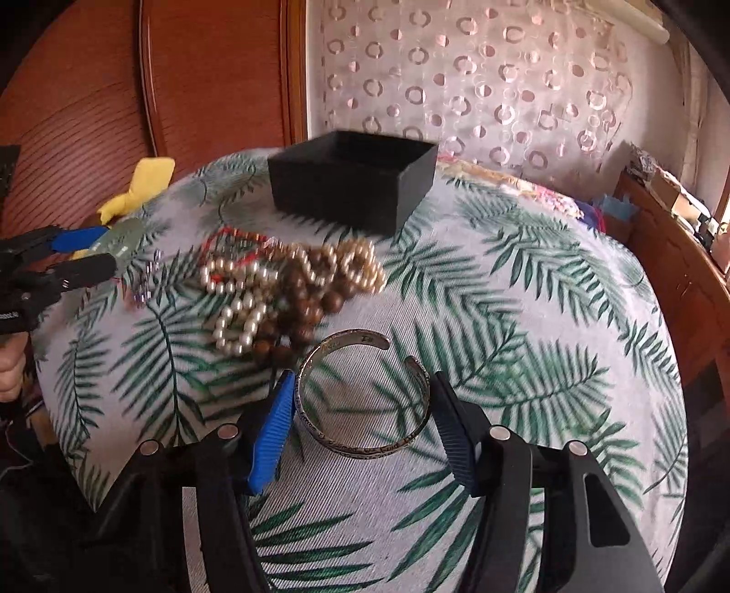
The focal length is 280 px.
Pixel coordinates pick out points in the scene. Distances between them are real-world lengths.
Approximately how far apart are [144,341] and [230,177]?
0.938 feet

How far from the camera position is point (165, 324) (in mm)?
164

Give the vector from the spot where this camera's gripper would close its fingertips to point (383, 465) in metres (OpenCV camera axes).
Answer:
(0.008, 0.035, -0.016)

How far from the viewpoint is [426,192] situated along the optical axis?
0.919ft

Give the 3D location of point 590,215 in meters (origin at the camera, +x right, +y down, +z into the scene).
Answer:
(1.067, -0.432, 0.945)

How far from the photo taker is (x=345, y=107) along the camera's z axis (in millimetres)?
1813

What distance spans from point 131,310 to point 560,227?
0.443m

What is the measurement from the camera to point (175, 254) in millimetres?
219

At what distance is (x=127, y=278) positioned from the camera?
19.7 centimetres

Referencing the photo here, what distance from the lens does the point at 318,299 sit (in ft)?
0.554

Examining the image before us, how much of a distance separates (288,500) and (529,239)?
28.7 centimetres

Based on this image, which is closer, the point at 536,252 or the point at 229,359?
the point at 229,359

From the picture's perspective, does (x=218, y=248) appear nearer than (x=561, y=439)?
No

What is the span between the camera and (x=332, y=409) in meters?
0.132

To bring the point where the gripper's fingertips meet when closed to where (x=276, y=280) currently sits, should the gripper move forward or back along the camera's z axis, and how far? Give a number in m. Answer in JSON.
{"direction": "forward", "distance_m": 0.045}

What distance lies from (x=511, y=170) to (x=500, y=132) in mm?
301

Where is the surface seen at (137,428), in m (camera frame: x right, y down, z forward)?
(-0.131, 0.070, 0.112)

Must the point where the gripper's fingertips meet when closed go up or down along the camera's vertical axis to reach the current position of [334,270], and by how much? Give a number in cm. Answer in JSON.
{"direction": "up", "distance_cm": 6.0}

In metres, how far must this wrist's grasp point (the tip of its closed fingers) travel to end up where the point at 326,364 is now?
0.029

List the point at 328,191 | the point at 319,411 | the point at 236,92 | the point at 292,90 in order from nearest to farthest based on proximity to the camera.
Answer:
the point at 319,411, the point at 328,191, the point at 236,92, the point at 292,90

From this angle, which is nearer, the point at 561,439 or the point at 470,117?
the point at 561,439

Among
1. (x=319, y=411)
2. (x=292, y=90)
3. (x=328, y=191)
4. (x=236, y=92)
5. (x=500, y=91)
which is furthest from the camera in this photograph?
(x=500, y=91)

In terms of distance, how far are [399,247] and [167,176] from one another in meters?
0.660

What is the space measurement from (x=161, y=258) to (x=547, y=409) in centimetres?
32.8

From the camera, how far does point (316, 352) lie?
13.0 cm

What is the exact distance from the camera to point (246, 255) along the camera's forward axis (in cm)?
21.2

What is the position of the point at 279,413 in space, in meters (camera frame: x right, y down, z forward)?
(-0.029, 0.037, 0.091)
